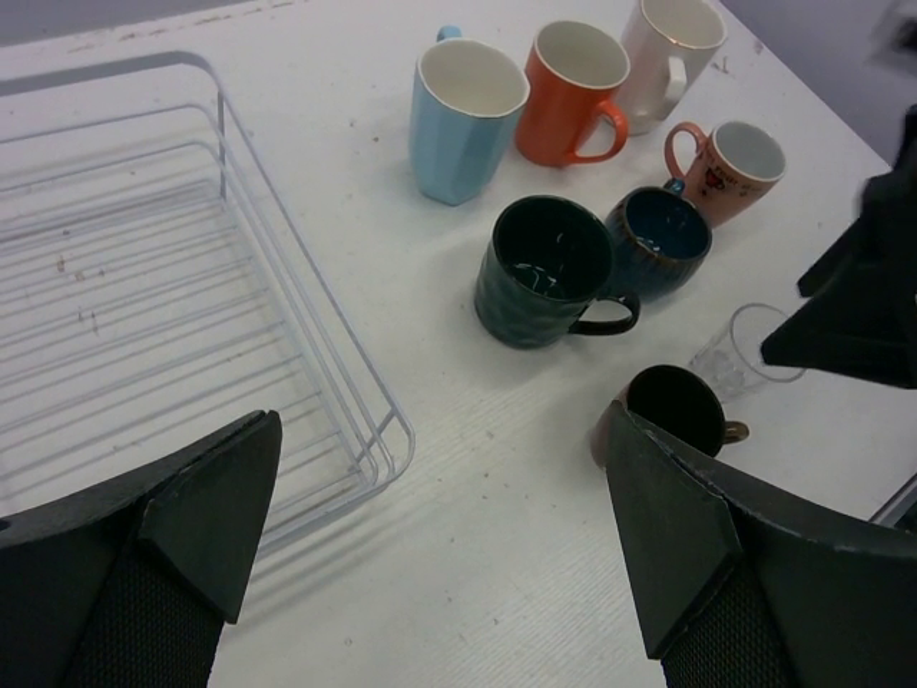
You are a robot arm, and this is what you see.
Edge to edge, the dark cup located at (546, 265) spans 9.7 cm.
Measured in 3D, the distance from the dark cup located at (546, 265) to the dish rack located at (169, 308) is 28.6 cm.
